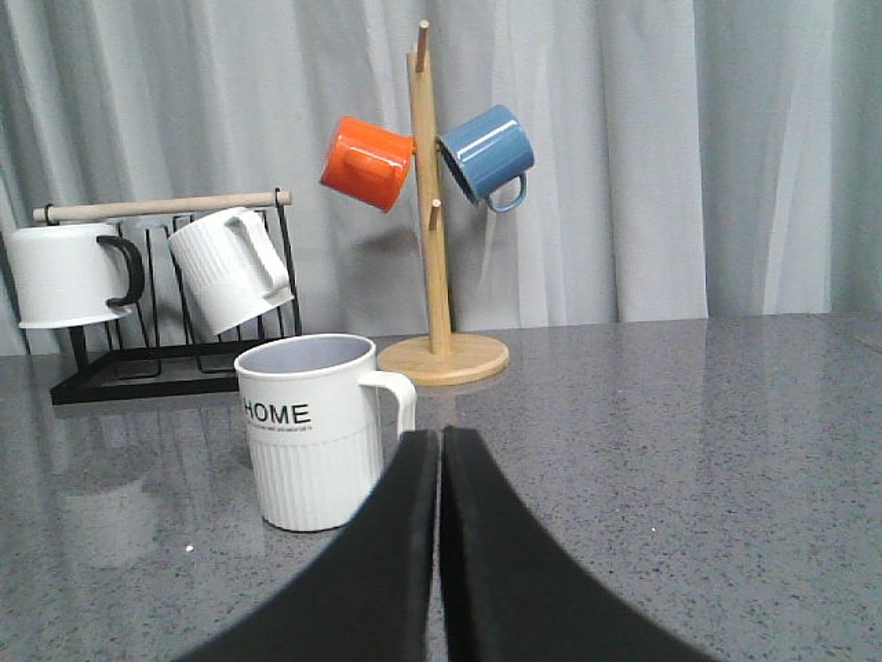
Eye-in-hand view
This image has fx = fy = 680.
Query: please estimate depth for the cup at pixel (308, 386)
Use millimeters. Reply in plain English.
Result: It's 369 mm away.
Query: What's the minimum gripper opening that fits around the orange mug at pixel (368, 157) in millimeters? Reply in plain English.
Result: 74 mm, roughly.
Query: depth of the wooden mug tree
Use millimeters. Reply in plain English.
Result: Around 659 mm.
